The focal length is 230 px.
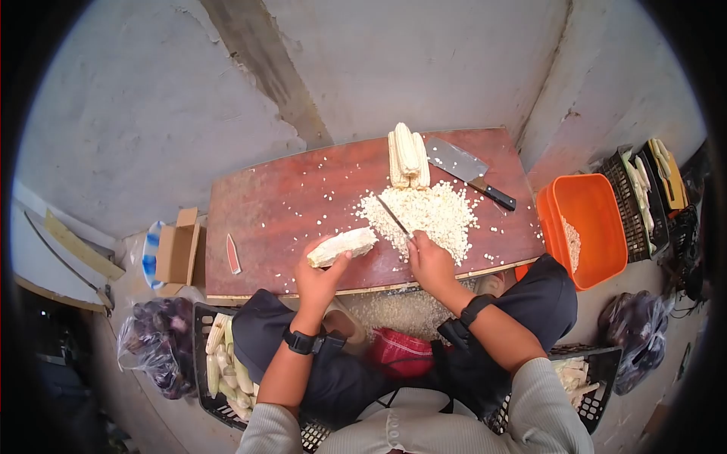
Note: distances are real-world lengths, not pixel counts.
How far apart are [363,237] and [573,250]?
31.03 inches

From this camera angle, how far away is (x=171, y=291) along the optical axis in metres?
0.708

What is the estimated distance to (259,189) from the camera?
2.050 ft

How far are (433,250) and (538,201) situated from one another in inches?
14.93

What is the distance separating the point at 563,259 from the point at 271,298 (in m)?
0.707

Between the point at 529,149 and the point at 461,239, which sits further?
the point at 529,149

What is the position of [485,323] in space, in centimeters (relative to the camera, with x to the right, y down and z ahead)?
(19.6, 15.4, 31.5)

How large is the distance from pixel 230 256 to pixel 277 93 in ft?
1.475

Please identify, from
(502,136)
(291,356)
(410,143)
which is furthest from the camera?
(502,136)

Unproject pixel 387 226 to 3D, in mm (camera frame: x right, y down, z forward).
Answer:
(56, -4, 535)

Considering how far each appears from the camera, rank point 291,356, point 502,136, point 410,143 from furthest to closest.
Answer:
point 502,136 → point 410,143 → point 291,356

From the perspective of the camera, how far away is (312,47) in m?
0.345

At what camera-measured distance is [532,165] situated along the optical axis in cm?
57.8

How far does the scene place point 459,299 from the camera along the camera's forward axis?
1.206 feet

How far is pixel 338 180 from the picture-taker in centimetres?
59.1

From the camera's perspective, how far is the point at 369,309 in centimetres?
76.1

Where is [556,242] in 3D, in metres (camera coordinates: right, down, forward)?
(0.485, 0.034, 0.434)

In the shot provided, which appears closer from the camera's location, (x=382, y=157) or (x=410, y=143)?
(x=410, y=143)

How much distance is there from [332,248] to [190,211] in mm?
810

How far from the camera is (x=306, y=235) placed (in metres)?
0.565

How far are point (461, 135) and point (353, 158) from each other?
32.1cm

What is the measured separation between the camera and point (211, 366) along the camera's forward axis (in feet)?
1.932
